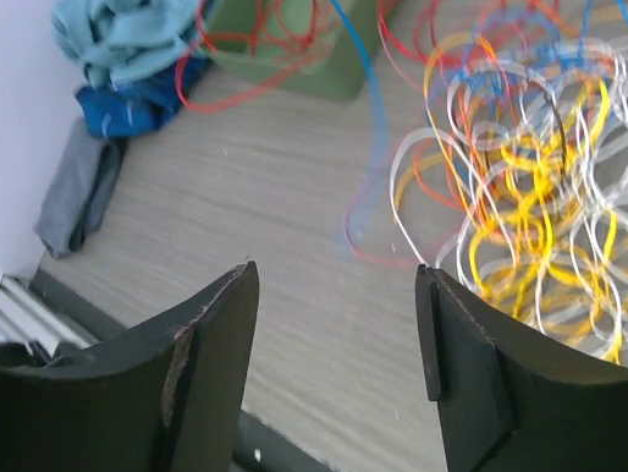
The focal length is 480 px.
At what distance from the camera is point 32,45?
657 millimetres

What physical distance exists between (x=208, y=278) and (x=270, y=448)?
17.3cm

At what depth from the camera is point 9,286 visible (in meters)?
0.703

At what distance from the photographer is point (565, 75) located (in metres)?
0.329

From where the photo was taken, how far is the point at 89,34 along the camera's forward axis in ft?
1.856

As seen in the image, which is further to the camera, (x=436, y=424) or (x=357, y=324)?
(x=357, y=324)

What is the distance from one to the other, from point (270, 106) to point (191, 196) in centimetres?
13.2

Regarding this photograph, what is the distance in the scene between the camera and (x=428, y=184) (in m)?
0.376

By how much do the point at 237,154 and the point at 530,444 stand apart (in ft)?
1.562

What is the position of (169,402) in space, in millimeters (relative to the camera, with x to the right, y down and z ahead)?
(-24, 27, 81)

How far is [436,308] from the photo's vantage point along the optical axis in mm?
128

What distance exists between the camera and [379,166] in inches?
16.00

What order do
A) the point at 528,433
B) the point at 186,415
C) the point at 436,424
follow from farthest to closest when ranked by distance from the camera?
the point at 436,424 > the point at 186,415 > the point at 528,433

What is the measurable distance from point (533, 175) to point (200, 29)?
0.371 m

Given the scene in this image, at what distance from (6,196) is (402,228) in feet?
1.919

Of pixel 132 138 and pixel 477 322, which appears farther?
pixel 132 138

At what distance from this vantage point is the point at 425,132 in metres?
0.390

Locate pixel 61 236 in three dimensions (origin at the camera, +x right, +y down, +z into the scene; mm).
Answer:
(-318, 0, 623)

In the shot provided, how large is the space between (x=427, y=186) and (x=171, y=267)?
0.955ft

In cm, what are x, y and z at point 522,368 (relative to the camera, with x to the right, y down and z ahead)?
(3.0, 1.9, 6.8)

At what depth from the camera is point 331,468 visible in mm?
361

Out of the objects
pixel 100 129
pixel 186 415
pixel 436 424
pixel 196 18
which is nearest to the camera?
pixel 186 415

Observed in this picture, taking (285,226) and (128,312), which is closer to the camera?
(285,226)
